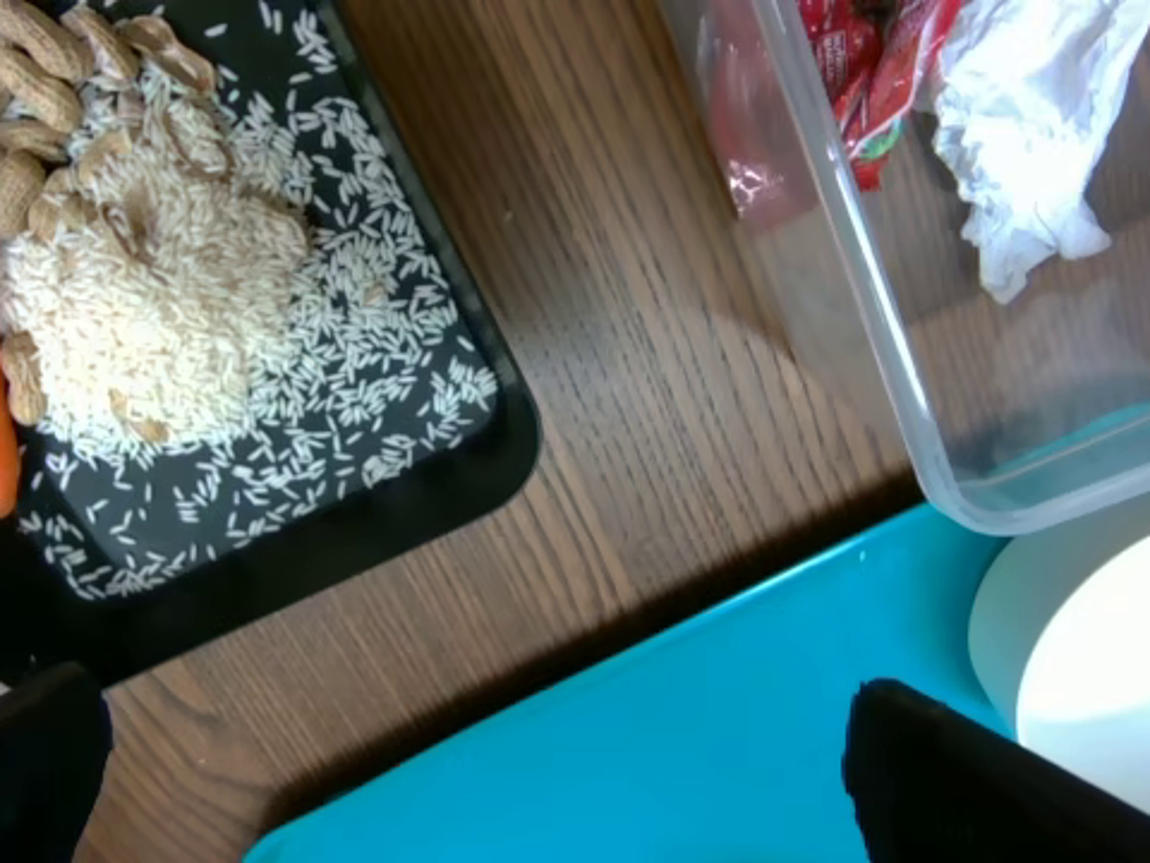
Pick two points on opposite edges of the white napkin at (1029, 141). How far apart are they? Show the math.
Physical span ≈ 4.8 cm
Edge pixels: (939, 124), (1101, 155)
Span in pixels = √((1101 - 939)² + (155 - 124)²) = 165 px
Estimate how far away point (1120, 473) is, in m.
0.165
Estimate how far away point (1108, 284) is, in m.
0.252
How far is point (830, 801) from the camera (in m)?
0.313
